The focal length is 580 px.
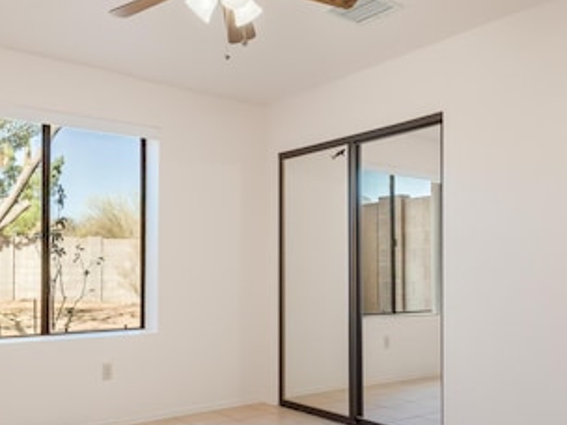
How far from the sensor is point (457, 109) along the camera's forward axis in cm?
367

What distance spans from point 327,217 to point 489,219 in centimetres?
138

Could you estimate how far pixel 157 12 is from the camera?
10.5 ft

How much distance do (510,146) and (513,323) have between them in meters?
0.98

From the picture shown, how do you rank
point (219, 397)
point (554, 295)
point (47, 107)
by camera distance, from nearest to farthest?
point (554, 295) → point (47, 107) → point (219, 397)

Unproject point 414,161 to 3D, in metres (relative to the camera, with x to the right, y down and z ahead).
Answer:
(0.85, -0.33, 4.02)

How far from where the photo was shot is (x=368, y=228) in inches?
167

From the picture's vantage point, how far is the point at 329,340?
4490mm

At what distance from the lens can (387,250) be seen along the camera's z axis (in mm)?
4204

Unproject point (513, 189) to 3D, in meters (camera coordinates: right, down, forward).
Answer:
(1.25, -0.11, 3.37)

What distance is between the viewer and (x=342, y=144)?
4364 mm

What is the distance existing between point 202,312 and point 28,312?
1.32 meters

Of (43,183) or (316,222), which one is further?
(316,222)

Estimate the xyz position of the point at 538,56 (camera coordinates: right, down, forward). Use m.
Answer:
(1.32, -0.81, 3.32)

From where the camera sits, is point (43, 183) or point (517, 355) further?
point (43, 183)

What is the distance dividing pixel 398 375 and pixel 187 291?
1.67m

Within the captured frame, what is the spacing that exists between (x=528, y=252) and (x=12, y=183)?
324cm

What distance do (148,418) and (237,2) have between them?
9.83ft

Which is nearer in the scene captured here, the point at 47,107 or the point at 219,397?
the point at 47,107

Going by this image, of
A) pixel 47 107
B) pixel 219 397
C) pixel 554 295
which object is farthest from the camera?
pixel 219 397

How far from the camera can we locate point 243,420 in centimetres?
417

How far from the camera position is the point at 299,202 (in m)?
4.78

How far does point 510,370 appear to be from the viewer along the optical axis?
10.7 feet
